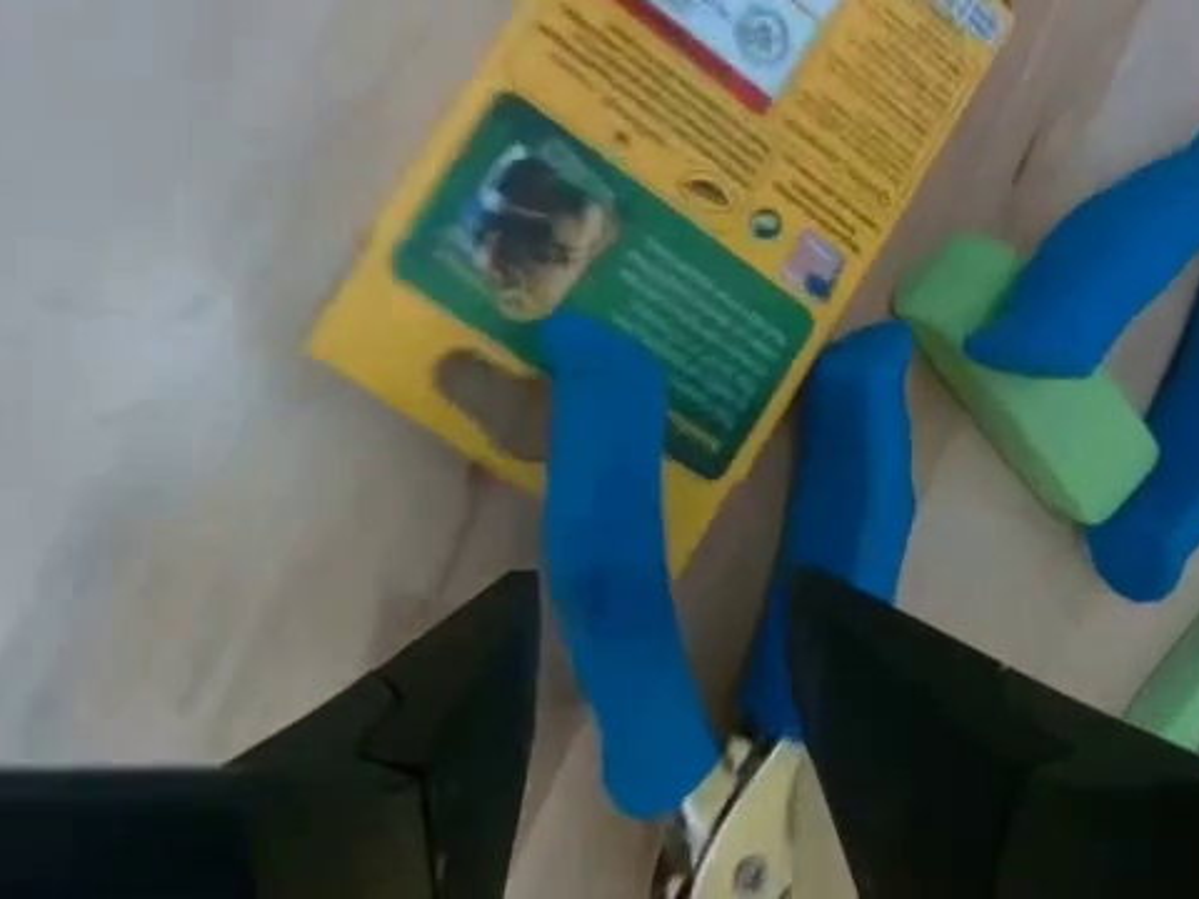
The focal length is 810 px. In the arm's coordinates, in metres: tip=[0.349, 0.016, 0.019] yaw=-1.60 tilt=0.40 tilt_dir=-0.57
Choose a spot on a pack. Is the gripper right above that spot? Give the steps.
Pack: pixel (668, 225)
Spot straight below the gripper: (650, 585)
Offset right in the image ≈ 0.005 m
Offset up in the image ≈ 0.056 m
Image right, in the arm's axes = (cos(yaw), sin(yaw)) = (cos(-1.60), sin(-1.60)) = (-0.029, -1.000)
Image up, in the arm's axes = (-sin(yaw), cos(yaw)) = (1.000, -0.029)
Move = offset right * image right + offset up * image up = 0.005 * (-0.029, -1.000) + 0.056 * (1.000, -0.029) = (0.056, -0.007) m
Goal = tip + move = (0.349, 0.016) + (0.056, -0.007) = (0.405, 0.009) m
Distance to move = sqrt(0.056^2 + (-0.007)^2) = 0.056 m
Lined up (within 0.02 m)? 0.056 >= 0.02, so no
